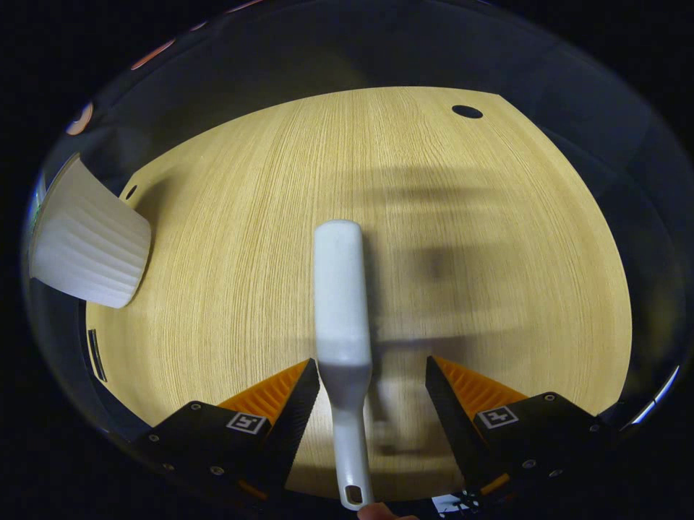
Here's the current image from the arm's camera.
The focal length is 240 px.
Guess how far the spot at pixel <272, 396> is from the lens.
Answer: around 10.3 centimeters
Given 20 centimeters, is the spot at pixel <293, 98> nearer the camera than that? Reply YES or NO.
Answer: NO
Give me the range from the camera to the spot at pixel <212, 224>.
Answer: around 28.4 centimeters
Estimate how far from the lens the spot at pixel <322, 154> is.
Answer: around 30.2 centimeters
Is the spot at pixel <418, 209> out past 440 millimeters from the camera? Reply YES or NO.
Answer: NO
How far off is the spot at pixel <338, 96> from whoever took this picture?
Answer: around 38.2 centimeters
